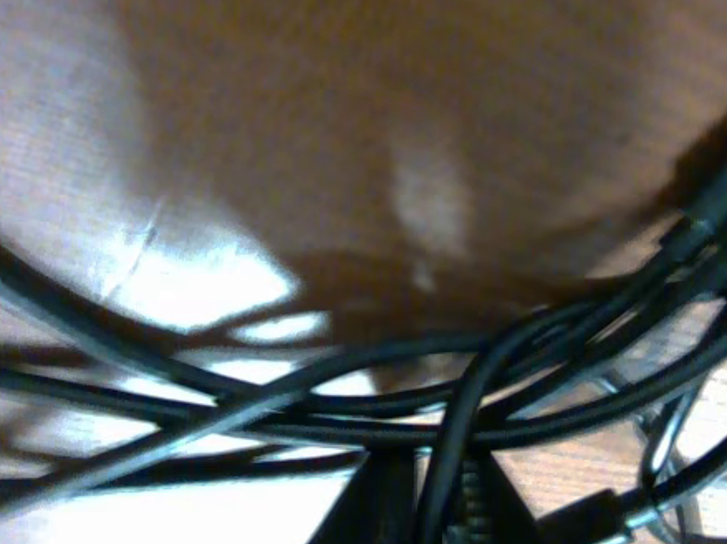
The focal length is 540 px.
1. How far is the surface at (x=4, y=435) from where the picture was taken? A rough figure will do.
4 in
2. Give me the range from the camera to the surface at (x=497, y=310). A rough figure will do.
4 in
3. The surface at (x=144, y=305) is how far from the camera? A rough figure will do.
3 in
